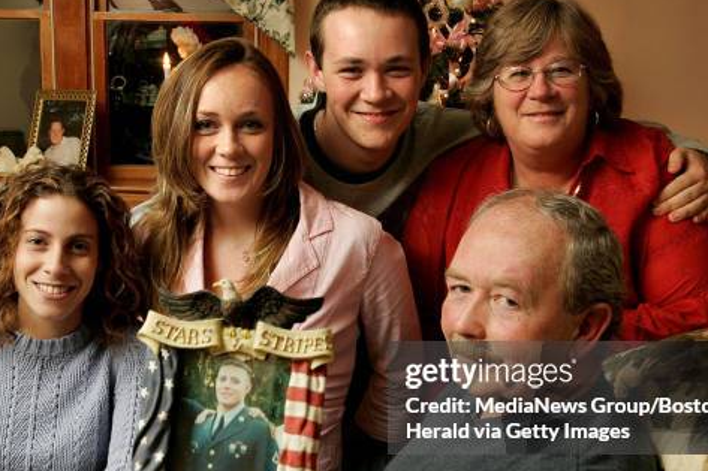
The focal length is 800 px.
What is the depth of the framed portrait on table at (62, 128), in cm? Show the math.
Endpoints: (61, 90), (61, 164)
True size ≈ 27.3 cm
Apparent size = 164 - 90 = 74 px
Distance = focal length × true size / apparent size = 800 × 27.3 / 74 = 295.1 cm
